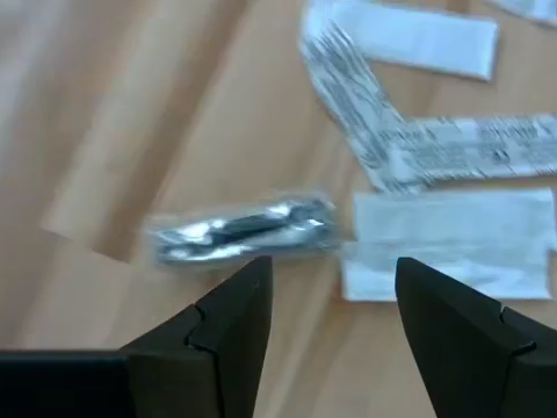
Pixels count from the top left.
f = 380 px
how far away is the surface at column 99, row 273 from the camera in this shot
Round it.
17 centimeters
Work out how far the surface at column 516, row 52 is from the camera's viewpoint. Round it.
17 centimeters
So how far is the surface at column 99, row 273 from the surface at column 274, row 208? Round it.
8 centimeters
